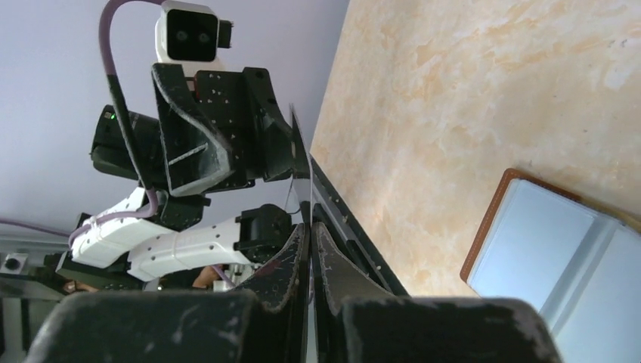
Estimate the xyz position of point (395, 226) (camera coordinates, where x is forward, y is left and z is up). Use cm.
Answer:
(39.6, -9.1, -5.2)

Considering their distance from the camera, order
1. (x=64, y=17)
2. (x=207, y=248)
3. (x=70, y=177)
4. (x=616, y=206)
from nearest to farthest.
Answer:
(x=616, y=206)
(x=207, y=248)
(x=64, y=17)
(x=70, y=177)

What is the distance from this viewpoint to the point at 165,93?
0.227m

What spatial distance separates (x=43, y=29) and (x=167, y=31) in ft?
1.710

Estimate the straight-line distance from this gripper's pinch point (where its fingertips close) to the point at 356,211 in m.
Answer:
0.356

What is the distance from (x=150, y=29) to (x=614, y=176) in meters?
0.728

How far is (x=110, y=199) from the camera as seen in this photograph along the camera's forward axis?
2.384 feet

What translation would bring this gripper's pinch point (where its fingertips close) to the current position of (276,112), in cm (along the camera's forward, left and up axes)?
(9.8, 3.0, 7.4)

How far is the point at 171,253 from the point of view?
0.492 meters

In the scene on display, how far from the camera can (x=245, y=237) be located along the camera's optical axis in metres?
0.489

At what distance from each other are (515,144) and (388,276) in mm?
216

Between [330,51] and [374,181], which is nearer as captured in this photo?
[374,181]

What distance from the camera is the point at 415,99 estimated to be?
15.44 inches

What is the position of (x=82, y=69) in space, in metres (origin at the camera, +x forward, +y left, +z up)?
(0.617, 0.455, 0.219)

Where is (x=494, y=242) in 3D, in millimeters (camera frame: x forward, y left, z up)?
(247, -132, -45)

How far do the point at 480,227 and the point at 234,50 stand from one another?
23.82 inches

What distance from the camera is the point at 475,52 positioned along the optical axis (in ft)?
1.017

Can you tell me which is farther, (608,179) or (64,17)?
(64,17)

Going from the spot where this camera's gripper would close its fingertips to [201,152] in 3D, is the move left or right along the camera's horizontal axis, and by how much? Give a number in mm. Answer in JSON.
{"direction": "left", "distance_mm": 77}

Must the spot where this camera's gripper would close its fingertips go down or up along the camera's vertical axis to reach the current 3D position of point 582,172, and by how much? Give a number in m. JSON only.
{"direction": "up", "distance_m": 0.028}

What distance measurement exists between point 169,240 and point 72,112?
0.374 metres

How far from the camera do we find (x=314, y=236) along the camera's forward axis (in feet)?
0.404

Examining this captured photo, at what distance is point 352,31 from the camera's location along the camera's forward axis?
608 mm

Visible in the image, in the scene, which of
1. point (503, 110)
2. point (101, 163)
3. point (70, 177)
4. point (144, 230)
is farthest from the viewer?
point (70, 177)

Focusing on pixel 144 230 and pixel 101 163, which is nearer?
pixel 101 163

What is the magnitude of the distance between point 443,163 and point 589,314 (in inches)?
6.93

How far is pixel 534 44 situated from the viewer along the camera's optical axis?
25.3cm
